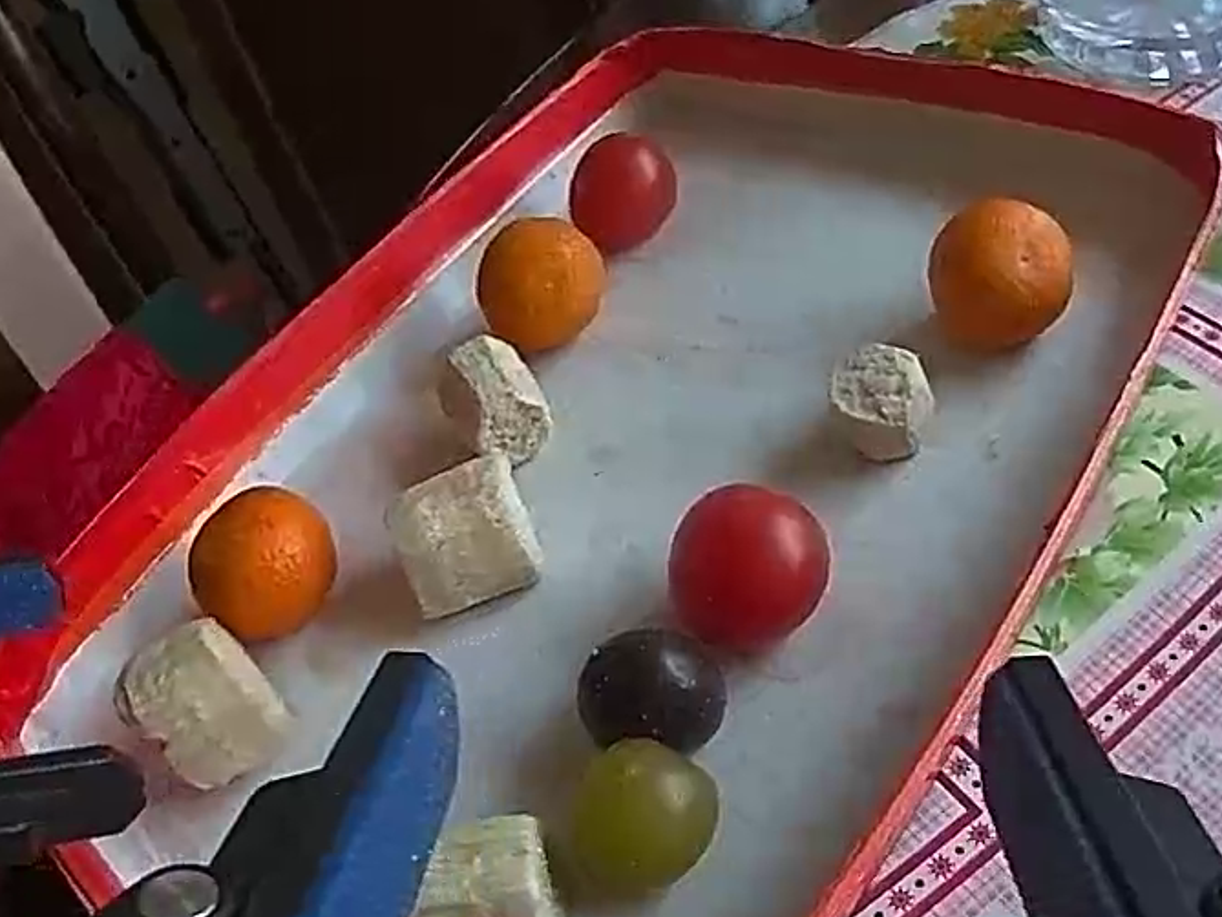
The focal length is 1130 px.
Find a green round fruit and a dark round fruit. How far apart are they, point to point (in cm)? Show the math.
Green round fruit: pixel (645, 815), depth ≈ 18.1 cm
Dark round fruit: pixel (645, 682), depth ≈ 20.0 cm
Gap across the image ≈ 1.9 cm
Depth gap = 20.0 - 18.1 = 1.9 cm
Distance = √(gap across the image² + depth gap²) = √(1.9² + 1.9²) = 2.7 cm
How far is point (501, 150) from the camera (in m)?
0.339
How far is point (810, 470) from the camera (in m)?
0.257
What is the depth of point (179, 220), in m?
1.190
